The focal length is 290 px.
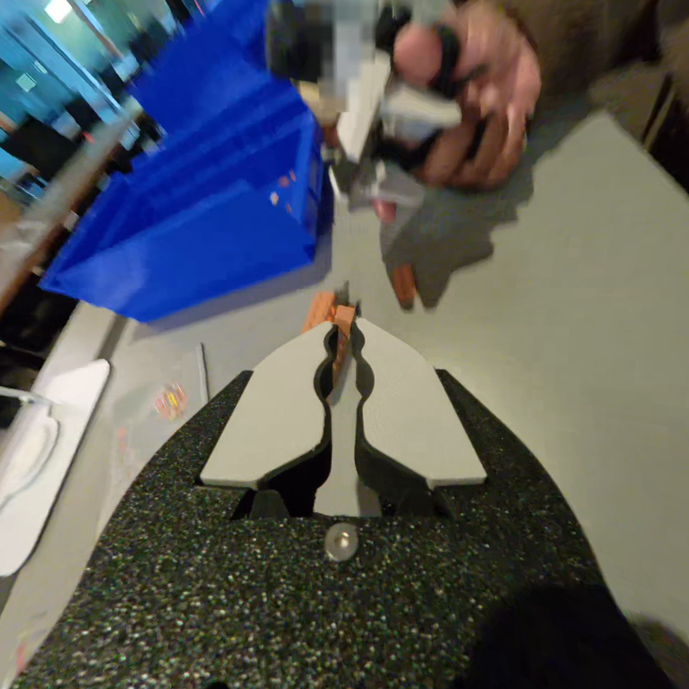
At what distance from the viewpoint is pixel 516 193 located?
0.228 meters

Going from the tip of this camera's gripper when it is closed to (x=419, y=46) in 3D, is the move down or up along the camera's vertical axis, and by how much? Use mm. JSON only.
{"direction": "up", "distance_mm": 138}

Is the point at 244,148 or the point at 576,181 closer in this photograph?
the point at 576,181

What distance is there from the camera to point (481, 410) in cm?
8.0

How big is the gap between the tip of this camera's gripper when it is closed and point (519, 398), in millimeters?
109

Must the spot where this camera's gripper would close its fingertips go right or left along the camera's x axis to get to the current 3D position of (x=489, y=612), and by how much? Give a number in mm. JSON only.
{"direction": "right", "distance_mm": 22}

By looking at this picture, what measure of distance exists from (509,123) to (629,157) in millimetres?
91

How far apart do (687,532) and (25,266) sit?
78.79 inches

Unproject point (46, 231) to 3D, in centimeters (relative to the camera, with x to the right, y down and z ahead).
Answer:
(-145.2, -55.2, 140.8)

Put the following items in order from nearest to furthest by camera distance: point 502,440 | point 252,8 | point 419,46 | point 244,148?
point 502,440 < point 419,46 < point 244,148 < point 252,8

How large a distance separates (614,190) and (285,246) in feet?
0.817

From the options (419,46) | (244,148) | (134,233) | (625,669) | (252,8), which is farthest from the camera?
(252,8)

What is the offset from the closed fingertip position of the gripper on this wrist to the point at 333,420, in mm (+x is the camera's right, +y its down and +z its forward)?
(-7, 64, 62)

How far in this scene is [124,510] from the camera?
5.8 centimetres

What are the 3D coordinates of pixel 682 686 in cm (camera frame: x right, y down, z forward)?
(11.9, 12.0, 10.2)

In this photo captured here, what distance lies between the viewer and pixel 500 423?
3.01 inches

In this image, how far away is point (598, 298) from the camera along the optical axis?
16.9cm

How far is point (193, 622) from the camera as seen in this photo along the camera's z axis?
0.041 meters

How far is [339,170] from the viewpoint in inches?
6.19

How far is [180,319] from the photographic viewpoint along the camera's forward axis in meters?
0.357

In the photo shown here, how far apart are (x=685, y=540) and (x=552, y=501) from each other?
119mm

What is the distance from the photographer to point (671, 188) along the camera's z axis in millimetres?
179

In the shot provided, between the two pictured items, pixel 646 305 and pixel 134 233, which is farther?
pixel 134 233

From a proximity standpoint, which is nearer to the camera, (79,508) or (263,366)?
(263,366)

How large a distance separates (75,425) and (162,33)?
5.650 m

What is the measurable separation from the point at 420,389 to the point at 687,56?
0.257m

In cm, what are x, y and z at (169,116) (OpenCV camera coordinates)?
(-35.3, -46.0, 58.4)
